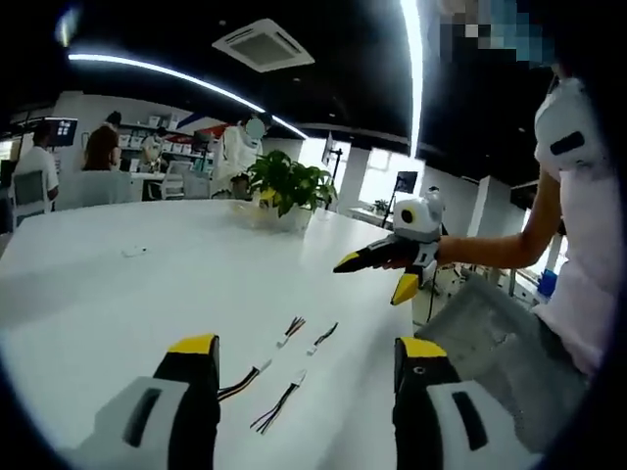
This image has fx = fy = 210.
the depth at pixel x=263, y=108? Round it. Say it as you would aloud.
Four hundred twenty-five centimetres

For pixel x=253, y=101 and pixel x=232, y=83, which is farther from the camera?
Pixel x=253, y=101

Is pixel x=338, y=83 more in the foreground than pixel x=445, y=257?
No

How far off is pixel x=257, y=93 from whoever took this picture? Round it. Say it as you would aloud.
Three hundred fifty-two centimetres

Depth of pixel x=440, y=295 from the viewer? Round it. Say it as you would aloud.
Two hundred seventy-one centimetres

Length of the straight line joining pixel x=232, y=83 and pixel x=445, y=257? Round it. Say it as you would aloud.
Four hundred sixty-nine centimetres

